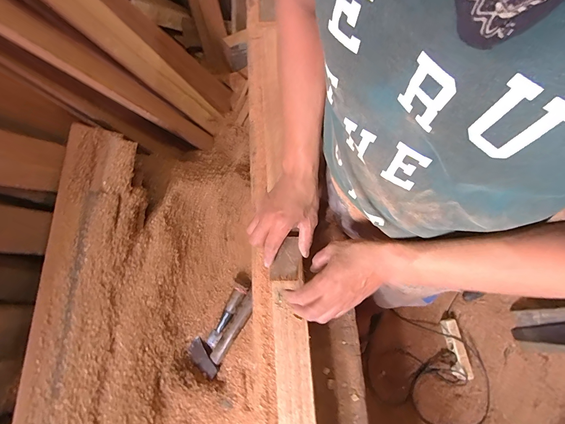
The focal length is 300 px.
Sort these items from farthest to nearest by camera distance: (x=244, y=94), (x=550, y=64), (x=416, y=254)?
1. (x=244, y=94)
2. (x=416, y=254)
3. (x=550, y=64)

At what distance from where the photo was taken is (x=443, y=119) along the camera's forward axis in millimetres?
227

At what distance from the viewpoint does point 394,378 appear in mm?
1155

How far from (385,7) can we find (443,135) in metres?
0.103

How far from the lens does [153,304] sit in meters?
0.783

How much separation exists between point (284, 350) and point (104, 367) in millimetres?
503

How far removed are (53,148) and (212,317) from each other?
62.8 cm

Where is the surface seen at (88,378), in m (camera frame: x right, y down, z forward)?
(-0.443, 0.379, 0.694)

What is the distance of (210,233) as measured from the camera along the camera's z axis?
93.0 centimetres

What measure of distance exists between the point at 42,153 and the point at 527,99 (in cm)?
100.3

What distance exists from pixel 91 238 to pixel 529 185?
0.865 meters

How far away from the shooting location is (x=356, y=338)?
57.1 cm

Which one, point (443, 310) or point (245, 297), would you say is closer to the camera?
point (245, 297)

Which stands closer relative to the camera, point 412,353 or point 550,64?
point 550,64

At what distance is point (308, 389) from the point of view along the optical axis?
0.460 meters

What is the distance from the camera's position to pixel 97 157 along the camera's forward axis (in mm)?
862

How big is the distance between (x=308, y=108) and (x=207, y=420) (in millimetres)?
742

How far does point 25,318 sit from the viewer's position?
764 millimetres

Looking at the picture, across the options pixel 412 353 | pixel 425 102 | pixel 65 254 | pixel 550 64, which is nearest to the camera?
pixel 550 64

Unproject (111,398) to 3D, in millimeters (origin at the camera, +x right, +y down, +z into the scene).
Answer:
(-395, 429, 699)

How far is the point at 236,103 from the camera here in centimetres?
146.1

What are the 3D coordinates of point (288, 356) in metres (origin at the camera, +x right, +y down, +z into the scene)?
(0.010, 0.226, 0.476)

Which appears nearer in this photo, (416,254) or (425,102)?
(425,102)
